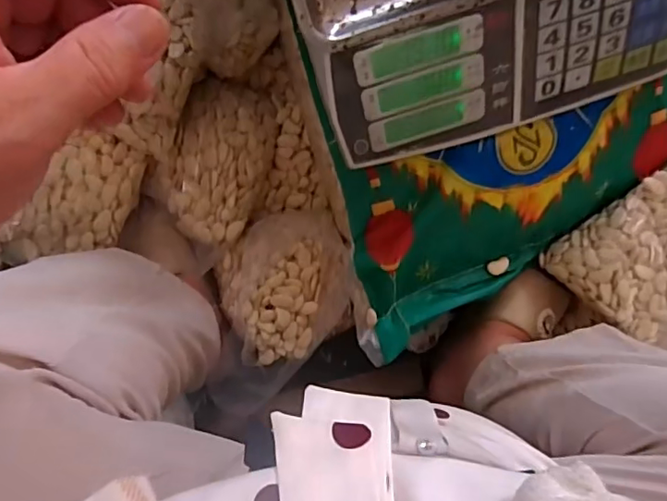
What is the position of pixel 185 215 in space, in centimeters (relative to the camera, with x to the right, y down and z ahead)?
(-15.4, -3.6, 58.3)

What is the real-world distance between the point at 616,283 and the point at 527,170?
0.161 metres

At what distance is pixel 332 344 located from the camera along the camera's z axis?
68.7 centimetres

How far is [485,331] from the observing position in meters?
0.623

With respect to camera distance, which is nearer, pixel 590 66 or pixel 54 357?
pixel 54 357

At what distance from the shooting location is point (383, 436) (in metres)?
0.219

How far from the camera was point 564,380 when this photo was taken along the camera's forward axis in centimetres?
51.4

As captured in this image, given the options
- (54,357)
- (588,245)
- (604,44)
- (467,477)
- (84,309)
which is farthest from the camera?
(588,245)

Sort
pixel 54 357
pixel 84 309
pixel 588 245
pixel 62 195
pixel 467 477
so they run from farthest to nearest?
1. pixel 588 245
2. pixel 62 195
3. pixel 84 309
4. pixel 54 357
5. pixel 467 477

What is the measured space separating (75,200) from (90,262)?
2.78 inches

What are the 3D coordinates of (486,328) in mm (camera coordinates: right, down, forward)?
(169, 87, 623)

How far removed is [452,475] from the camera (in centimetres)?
21.0

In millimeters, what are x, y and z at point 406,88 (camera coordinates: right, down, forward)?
(59, -131, 454)

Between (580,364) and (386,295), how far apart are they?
191mm

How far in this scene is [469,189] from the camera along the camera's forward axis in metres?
0.522

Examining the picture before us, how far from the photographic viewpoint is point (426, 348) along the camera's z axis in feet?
2.243

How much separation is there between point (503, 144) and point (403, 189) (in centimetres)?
9.7

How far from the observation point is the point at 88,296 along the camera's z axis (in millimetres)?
442

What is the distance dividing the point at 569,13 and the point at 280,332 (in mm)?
405

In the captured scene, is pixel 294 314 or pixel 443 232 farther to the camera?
pixel 294 314

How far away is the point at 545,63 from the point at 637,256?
0.237 m

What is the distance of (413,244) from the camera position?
53.7cm

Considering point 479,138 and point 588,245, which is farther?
point 588,245
